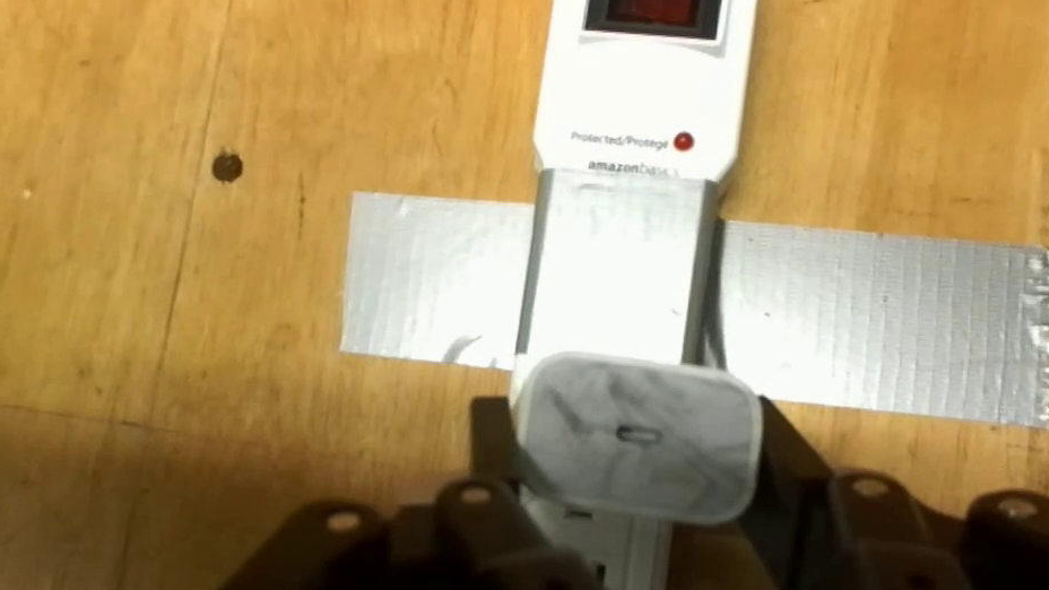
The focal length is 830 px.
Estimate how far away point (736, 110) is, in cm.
20.4
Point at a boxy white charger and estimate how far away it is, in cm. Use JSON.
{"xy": [636, 465], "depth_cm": 15.2}
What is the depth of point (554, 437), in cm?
15.5
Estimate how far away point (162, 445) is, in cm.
24.5
